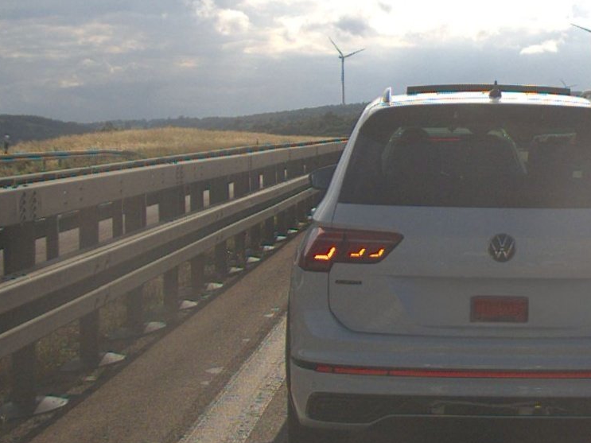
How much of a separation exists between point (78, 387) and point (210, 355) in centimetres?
86

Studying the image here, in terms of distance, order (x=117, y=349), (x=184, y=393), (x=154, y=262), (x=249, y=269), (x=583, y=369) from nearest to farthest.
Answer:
(x=583, y=369) → (x=184, y=393) → (x=154, y=262) → (x=117, y=349) → (x=249, y=269)

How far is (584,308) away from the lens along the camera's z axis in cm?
500

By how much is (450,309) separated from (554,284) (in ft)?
1.42

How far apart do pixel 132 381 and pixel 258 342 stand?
125cm

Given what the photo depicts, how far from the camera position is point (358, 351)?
532 cm

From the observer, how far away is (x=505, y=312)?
5163 millimetres

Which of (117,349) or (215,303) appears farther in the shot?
(215,303)

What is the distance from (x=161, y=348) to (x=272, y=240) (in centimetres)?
869

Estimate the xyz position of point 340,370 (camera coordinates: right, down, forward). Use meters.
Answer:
(0.18, 0.56, 5.13)

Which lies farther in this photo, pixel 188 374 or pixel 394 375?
pixel 188 374

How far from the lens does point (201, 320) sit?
10563 millimetres

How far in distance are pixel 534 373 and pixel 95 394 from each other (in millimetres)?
3618

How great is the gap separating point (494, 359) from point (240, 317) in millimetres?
5275

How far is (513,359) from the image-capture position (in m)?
5.19

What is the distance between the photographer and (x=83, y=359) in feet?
30.0

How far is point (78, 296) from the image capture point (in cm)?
737

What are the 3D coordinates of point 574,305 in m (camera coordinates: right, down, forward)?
(1.16, 0.34, 5.29)

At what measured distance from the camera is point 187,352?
9108mm

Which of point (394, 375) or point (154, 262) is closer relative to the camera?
point (394, 375)

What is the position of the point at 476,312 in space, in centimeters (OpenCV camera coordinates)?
(73, 35, 516)

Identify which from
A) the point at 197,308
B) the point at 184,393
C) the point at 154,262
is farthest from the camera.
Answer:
the point at 197,308

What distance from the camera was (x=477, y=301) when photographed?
16.7ft
